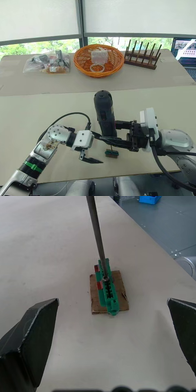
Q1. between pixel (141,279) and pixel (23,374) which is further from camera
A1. Pixel (141,279)

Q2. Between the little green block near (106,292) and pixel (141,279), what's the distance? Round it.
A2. 4 cm

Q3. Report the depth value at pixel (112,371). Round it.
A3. 10 cm

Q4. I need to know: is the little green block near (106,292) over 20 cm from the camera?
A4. No

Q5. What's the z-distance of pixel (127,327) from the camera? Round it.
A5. 12 cm

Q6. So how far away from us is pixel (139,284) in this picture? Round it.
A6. 14 cm

